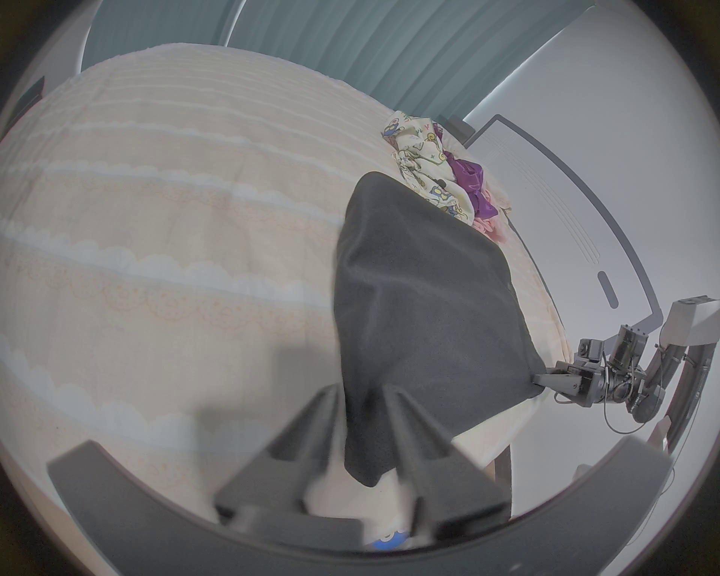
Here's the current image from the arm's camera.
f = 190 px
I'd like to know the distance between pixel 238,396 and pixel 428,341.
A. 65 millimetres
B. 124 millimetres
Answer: B.
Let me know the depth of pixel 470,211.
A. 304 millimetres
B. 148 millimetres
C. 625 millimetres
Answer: A.
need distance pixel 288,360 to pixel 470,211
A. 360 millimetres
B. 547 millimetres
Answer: A.
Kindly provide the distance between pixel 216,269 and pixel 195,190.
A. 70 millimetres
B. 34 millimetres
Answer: A.
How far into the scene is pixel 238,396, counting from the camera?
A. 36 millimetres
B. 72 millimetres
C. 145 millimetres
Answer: B.
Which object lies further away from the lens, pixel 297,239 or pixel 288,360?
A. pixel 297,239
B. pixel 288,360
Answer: A.
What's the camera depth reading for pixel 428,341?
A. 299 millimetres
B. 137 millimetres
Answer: B.
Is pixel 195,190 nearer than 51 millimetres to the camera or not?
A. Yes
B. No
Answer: B.
